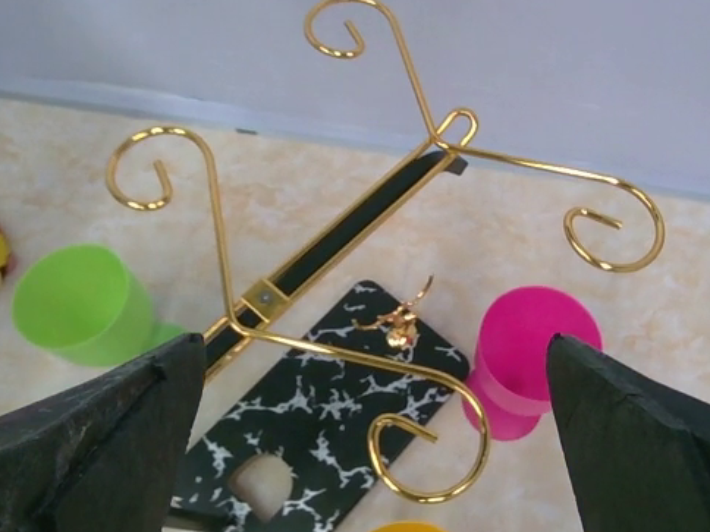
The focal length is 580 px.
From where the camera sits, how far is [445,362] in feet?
1.73

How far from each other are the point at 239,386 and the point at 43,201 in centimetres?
32.5

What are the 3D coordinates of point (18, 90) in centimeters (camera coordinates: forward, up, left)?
(74.1, 22.1, 42.2)

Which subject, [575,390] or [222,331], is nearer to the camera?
[575,390]

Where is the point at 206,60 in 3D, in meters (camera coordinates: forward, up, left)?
(0.641, 0.226, 0.163)

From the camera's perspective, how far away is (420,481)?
502mm

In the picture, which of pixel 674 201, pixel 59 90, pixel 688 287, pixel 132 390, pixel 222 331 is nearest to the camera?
pixel 132 390

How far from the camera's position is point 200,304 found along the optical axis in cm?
59.3

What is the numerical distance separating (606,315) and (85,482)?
0.55 m

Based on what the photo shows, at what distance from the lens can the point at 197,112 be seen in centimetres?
70.2

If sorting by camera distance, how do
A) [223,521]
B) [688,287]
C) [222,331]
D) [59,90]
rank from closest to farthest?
[222,331] < [223,521] < [688,287] < [59,90]

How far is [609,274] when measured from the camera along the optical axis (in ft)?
1.88

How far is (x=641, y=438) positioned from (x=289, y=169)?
1.947ft

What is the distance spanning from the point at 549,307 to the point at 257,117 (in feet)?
1.42

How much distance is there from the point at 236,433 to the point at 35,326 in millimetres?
185

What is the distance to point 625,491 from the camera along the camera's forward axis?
10.0 cm

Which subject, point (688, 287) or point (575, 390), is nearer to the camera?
point (575, 390)

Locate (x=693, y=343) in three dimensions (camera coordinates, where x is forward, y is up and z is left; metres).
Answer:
(0.535, -0.076, -0.328)

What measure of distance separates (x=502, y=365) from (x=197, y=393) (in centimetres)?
32.7

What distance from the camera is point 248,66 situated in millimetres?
633

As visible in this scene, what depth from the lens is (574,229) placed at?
59.6cm

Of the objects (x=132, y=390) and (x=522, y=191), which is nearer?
(x=132, y=390)

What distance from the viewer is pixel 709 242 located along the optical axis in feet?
1.90
